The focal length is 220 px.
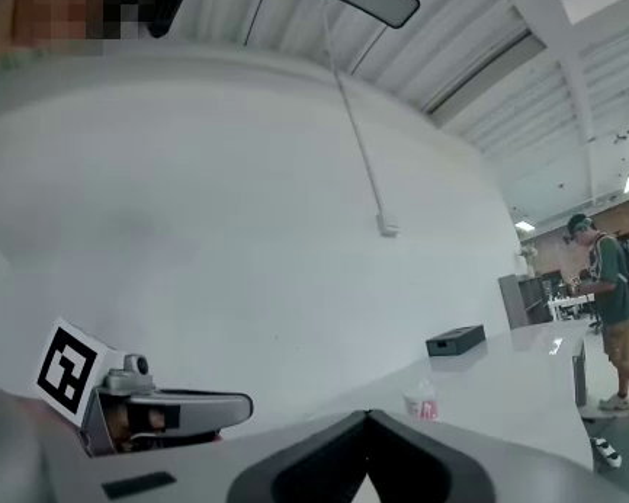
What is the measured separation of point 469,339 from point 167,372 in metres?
0.969

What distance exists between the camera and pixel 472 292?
0.980 meters

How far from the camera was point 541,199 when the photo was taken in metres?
2.649

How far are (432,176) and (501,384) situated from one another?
1.254 m

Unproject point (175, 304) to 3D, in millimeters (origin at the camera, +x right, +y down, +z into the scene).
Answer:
(-362, 119, 531)

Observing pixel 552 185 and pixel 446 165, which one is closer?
pixel 446 165

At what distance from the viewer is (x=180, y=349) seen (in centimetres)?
48.9

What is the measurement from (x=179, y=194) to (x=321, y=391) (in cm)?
71.7

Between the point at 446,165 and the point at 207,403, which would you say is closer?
the point at 207,403

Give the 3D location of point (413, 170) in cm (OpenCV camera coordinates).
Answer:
(53.4, -47.9, 116.4)

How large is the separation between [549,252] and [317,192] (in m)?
4.991

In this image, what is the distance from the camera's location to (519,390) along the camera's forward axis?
0.240 m

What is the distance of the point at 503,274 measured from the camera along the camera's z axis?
4.009ft

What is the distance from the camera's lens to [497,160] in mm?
2117

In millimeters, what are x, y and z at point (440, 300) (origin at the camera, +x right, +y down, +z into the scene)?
(565, 205, 862)

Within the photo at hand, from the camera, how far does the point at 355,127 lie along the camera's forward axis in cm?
109.7

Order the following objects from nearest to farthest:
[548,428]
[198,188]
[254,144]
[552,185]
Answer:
[548,428]
[198,188]
[254,144]
[552,185]

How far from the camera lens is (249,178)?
75.9 centimetres

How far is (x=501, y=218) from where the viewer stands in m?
1.567

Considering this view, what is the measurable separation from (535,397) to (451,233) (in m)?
1.039

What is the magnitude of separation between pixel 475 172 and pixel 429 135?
0.628 meters

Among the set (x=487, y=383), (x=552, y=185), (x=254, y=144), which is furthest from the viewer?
(x=552, y=185)

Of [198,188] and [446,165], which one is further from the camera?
[446,165]
